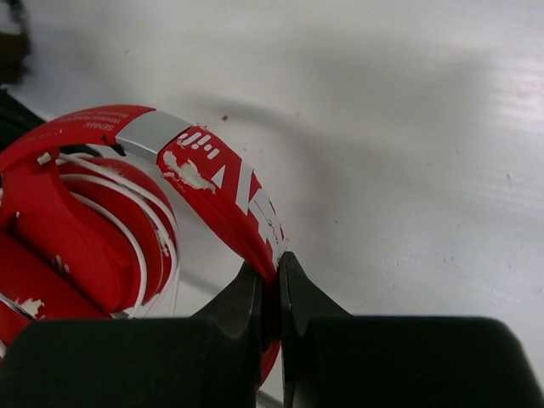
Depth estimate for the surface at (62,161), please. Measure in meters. 0.133m
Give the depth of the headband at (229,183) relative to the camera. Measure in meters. 0.100m
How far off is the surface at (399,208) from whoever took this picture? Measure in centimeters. 20.0cm
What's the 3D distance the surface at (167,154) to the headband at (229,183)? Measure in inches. 0.8in
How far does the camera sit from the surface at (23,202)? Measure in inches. 5.2in
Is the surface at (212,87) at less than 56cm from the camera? yes
